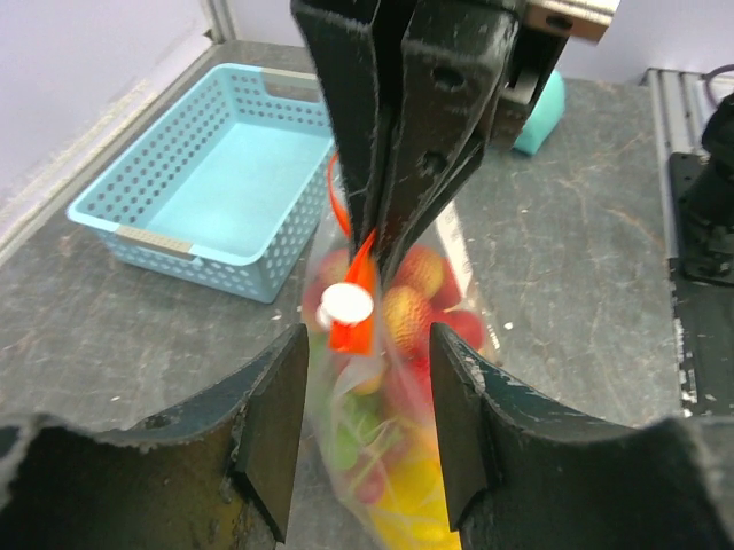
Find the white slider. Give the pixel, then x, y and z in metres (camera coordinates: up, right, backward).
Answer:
(344, 306), at (-0.010, -0.009, -0.138)

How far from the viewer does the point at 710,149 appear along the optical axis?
1.386 ft

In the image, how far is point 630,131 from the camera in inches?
23.57

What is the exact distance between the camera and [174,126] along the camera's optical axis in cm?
52.9

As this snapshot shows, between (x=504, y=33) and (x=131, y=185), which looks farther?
(x=131, y=185)

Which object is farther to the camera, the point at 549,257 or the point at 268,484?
the point at 549,257

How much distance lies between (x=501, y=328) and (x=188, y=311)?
1.019 feet

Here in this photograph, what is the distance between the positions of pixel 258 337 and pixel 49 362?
200 mm

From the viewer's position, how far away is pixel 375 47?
0.104 m

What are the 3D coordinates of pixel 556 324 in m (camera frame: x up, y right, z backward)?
(-0.048, 0.174, -0.426)

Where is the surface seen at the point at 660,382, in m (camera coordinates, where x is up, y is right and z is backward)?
(-0.095, 0.251, -0.388)

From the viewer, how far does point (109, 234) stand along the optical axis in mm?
417

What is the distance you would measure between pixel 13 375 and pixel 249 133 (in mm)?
393

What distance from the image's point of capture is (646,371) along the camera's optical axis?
394 millimetres

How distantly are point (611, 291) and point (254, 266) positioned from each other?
1.144 feet

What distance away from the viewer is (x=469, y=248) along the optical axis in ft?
1.599

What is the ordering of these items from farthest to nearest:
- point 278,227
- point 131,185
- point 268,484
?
1. point 131,185
2. point 278,227
3. point 268,484

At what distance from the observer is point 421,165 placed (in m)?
0.133
